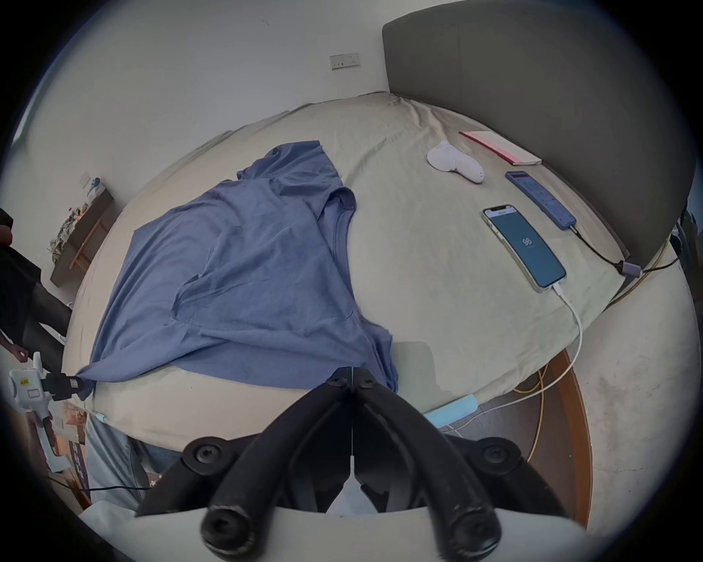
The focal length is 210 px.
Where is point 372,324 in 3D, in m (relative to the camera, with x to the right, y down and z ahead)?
(0.020, 0.042, 0.198)

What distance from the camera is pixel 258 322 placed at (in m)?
0.207

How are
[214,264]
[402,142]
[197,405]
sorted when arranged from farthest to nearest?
[402,142] → [214,264] → [197,405]

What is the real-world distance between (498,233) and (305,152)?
436 mm

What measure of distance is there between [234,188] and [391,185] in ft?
1.069

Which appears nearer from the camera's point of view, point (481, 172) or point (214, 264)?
point (214, 264)

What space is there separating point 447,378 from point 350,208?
0.831 feet

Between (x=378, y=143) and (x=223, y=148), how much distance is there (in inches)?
30.86

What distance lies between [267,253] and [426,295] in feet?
0.646

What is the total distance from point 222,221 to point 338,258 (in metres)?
0.239

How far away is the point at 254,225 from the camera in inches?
11.50

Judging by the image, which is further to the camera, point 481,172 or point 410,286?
point 481,172

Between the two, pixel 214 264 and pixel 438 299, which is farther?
pixel 214 264

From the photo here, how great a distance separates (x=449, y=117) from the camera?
549mm

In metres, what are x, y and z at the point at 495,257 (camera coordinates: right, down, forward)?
(0.183, -0.031, 0.222)

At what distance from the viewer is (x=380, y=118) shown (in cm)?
57.5

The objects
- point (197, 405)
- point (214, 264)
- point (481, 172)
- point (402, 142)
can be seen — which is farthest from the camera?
point (402, 142)

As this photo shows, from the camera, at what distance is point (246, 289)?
23.3cm

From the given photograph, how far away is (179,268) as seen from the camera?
273 mm

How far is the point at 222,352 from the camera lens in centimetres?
19.8

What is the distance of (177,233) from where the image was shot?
0.333 m

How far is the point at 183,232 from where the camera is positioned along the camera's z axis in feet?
1.072

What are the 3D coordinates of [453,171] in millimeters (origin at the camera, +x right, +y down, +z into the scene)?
(199, -215, 340)
